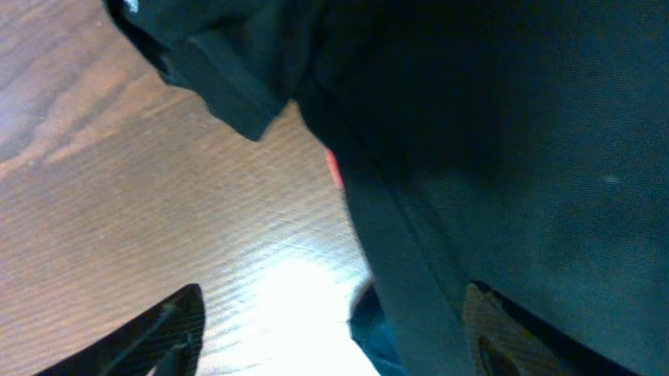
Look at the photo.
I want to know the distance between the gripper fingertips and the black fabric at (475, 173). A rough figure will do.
0.10 m

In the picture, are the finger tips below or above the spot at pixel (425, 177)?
below

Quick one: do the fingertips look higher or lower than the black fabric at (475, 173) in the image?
lower

